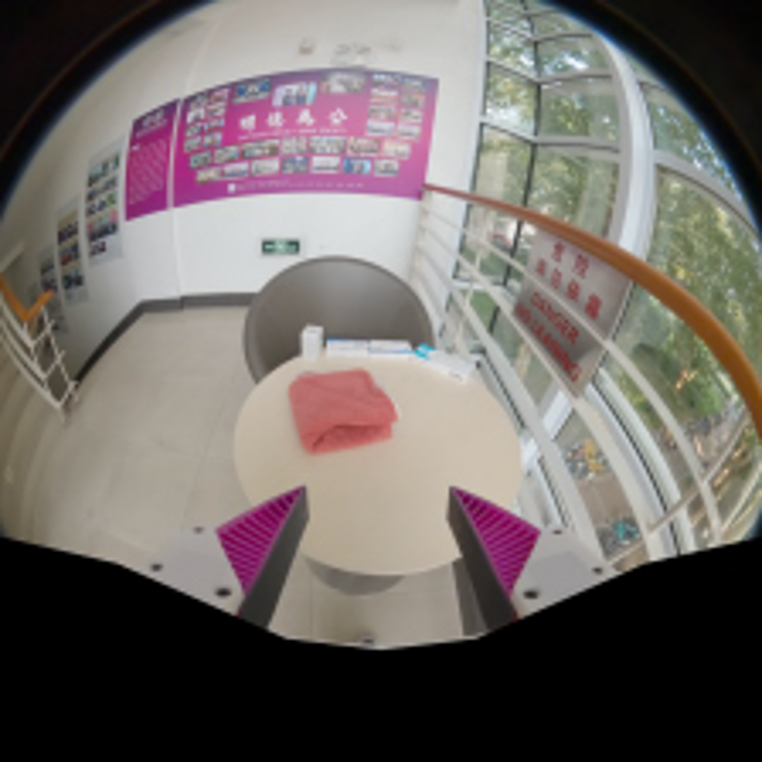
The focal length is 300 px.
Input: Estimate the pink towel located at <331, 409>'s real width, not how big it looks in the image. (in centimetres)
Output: Something like 17.5 centimetres.
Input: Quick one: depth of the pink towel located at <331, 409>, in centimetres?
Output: About 52.9 centimetres from the camera.
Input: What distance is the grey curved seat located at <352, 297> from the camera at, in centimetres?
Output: 132.7 centimetres, roughly.
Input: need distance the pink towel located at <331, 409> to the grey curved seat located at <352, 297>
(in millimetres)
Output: Around 907 millimetres.
